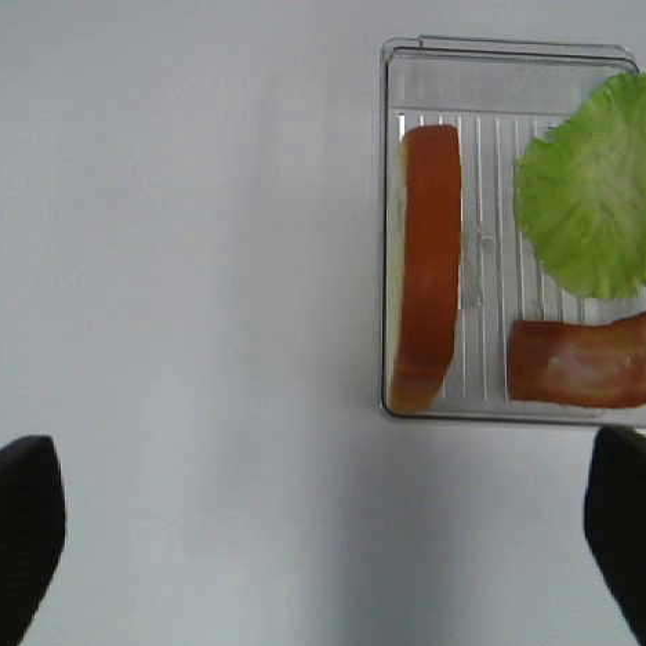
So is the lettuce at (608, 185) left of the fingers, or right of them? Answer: Right
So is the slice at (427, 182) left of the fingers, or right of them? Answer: Right
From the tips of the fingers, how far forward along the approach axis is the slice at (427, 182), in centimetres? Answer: ~14.5cm
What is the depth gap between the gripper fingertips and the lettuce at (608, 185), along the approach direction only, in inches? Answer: ~10.0in
